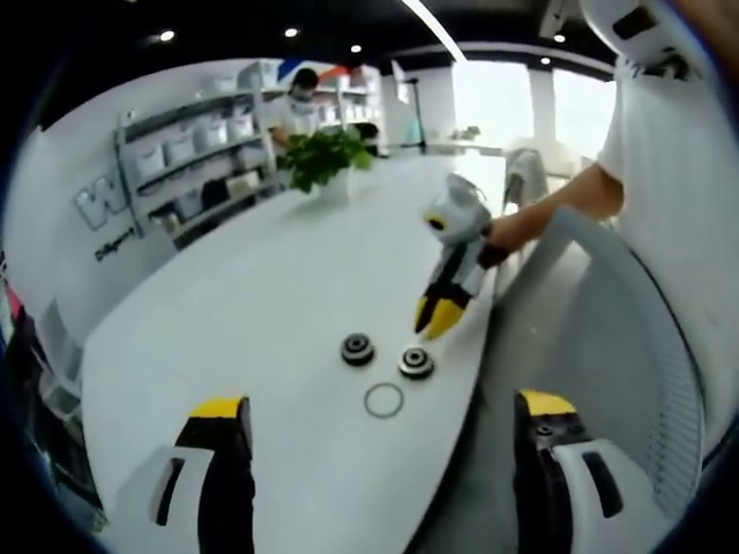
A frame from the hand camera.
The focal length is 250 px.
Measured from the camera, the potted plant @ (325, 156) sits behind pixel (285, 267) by 215 mm.
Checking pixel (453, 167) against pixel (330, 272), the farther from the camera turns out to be pixel (453, 167).
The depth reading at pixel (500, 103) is 3314 mm.
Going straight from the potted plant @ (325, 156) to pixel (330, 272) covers 503 mm.
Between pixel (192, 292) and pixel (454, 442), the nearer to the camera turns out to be pixel (454, 442).
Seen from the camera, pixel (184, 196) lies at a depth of 1606 mm.
